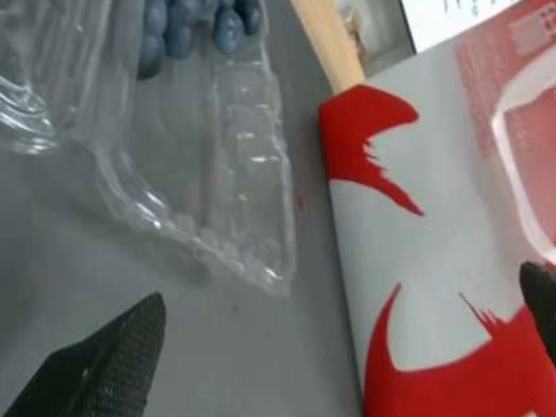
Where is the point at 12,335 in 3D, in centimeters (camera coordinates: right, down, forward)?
(-7.5, 2.7, 12.2)

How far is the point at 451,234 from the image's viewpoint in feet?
1.082

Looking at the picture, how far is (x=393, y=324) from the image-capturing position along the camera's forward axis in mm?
343

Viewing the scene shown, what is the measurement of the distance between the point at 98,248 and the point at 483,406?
27.6 centimetres

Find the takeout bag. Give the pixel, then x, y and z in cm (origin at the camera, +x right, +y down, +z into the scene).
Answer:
[455,242], at (13.9, 2.0, 32.7)

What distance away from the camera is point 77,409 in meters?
0.079

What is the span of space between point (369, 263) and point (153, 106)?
0.224 m

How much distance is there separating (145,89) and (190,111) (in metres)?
0.033

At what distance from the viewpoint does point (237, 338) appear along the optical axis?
0.217 m

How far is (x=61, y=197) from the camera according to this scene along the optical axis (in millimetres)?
150

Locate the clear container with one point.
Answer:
(208, 136)

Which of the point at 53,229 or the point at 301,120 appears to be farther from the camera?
the point at 301,120

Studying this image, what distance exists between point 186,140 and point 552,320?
177mm

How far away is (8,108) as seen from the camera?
13.8 cm

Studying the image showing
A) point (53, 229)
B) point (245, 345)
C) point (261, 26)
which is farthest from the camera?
point (261, 26)

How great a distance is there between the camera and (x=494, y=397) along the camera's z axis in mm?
295

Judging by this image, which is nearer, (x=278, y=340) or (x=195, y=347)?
(x=195, y=347)

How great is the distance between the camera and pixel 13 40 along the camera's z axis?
0.473 ft

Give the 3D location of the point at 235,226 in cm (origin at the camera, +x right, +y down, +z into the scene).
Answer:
(-2.3, 0.8, 23.9)
